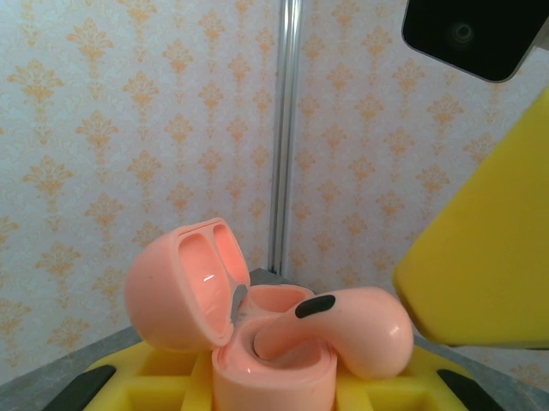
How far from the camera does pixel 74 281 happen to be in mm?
515

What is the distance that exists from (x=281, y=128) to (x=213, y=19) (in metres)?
0.272

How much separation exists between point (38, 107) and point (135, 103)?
13.6 cm

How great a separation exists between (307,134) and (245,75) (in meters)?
0.188

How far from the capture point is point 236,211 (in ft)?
2.488

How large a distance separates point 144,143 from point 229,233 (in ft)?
1.673

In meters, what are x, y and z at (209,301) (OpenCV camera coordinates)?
(-0.012, 0.019, 0.066)

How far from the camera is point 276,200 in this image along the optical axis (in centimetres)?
83.1

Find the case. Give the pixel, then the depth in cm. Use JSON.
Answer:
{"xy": [270, 364], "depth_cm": 6.0}

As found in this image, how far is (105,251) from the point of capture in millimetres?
543

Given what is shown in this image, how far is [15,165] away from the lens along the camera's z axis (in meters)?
0.429

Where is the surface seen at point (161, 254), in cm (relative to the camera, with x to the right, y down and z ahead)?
(-1.7, 0.8, 5.3)

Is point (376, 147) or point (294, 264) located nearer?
point (376, 147)

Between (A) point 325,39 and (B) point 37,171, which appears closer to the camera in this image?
(B) point 37,171

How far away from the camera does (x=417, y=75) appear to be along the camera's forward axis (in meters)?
0.602

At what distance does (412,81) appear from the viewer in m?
0.609

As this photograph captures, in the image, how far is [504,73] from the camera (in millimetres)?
107

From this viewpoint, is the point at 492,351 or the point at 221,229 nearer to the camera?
the point at 221,229
